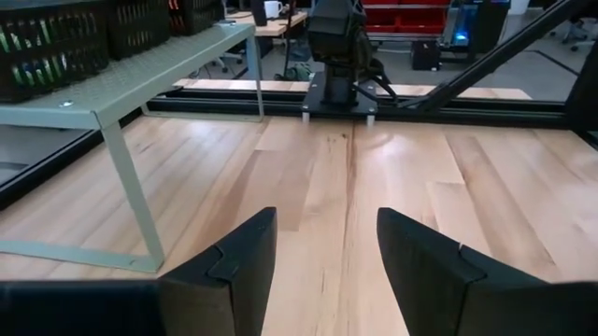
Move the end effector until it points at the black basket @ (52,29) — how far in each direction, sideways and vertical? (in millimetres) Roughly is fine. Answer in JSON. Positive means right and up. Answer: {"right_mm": -180, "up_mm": 76}
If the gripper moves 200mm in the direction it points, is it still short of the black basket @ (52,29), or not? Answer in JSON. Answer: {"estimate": false}
